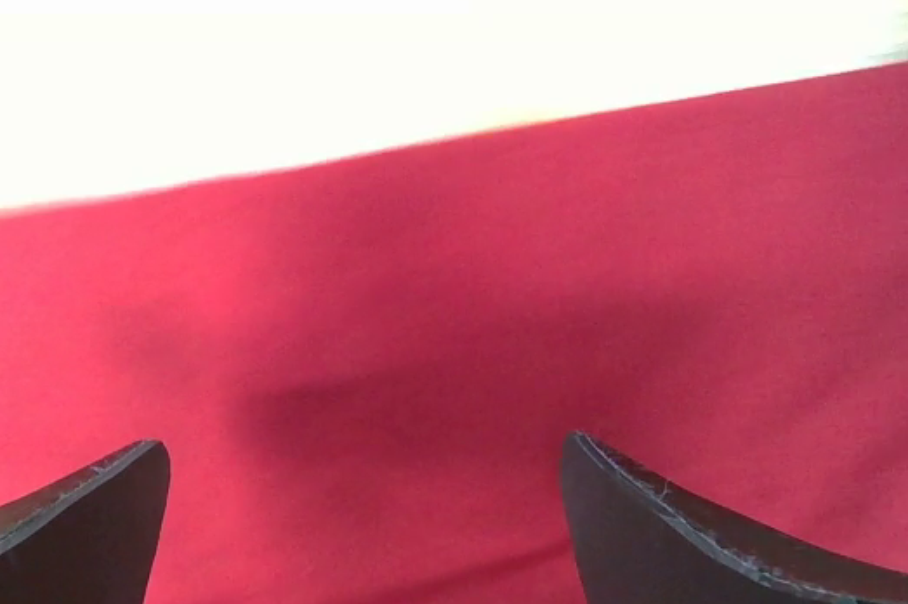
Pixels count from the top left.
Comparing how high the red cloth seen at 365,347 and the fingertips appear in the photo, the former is higher.
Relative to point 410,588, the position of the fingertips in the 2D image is higher.
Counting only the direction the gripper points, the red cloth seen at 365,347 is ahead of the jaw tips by 31 mm.
